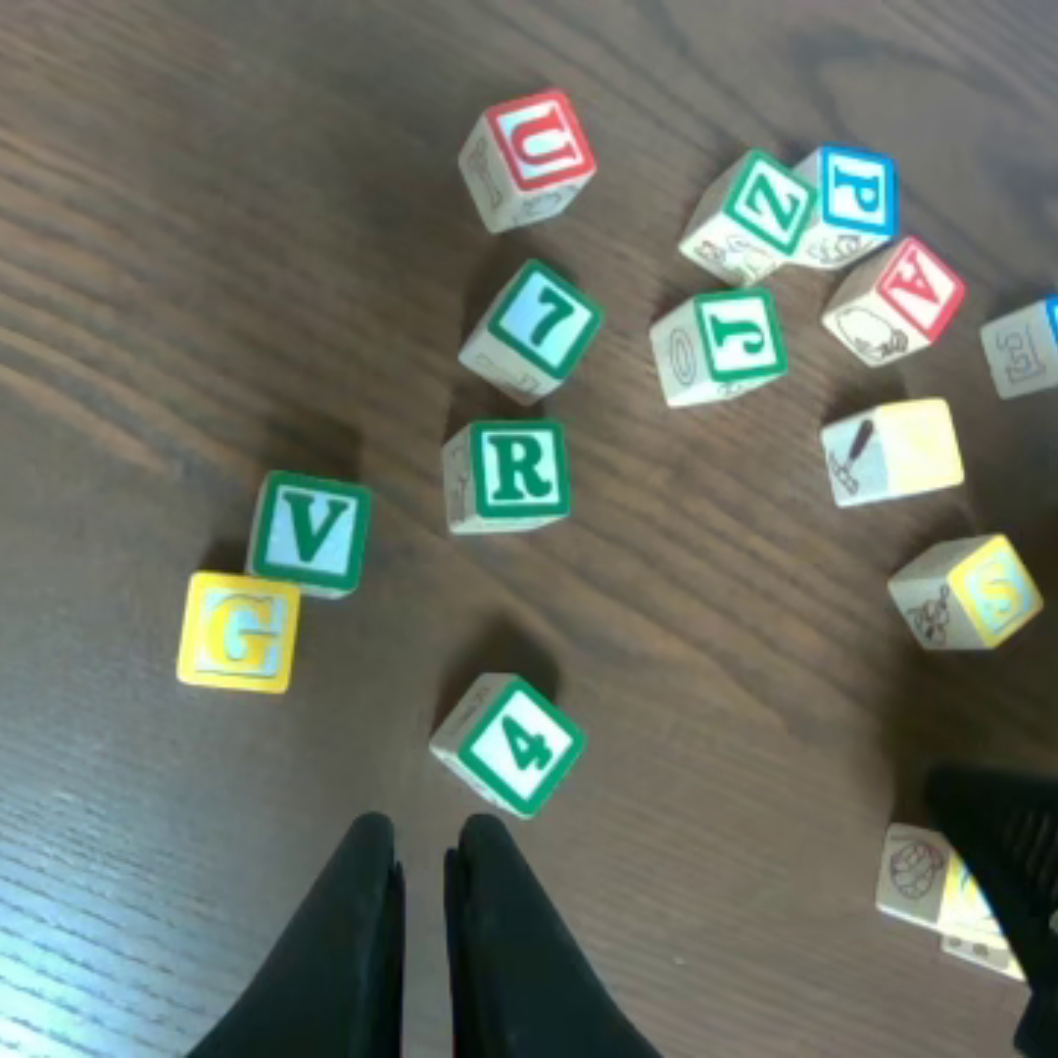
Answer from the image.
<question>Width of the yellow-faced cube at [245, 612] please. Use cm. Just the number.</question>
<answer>2.9</answer>
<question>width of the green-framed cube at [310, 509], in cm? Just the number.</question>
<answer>3.2</answer>
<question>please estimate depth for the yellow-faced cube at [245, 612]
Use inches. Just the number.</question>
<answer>10.3</answer>
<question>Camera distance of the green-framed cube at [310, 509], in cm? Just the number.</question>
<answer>26.9</answer>
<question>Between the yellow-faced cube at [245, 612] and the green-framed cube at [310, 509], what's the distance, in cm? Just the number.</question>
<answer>3.4</answer>
